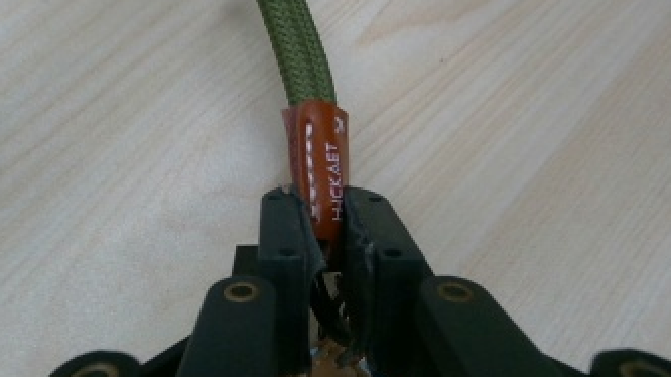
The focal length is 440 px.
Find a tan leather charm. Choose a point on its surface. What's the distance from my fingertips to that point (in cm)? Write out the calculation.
Where the fingertips would meet: pixel (323, 220), depth ≈ 11.4 cm
Tan leather charm: pixel (313, 119), depth ≈ 8.6 cm
Forward = object depth − fingertip depth = 8.6 − 11.4 = -2.8 cm
Right of the fingertips ≈ -0.4 cm
Down from the fingertips ≈ -2.2 cm
Distance = √(forward² + right² + down²) = √((-2.8)² + (-0.4)² + (-2.2)²) = 3.6 cm
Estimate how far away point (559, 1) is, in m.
0.153
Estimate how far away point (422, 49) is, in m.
0.144
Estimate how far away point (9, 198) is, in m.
0.121
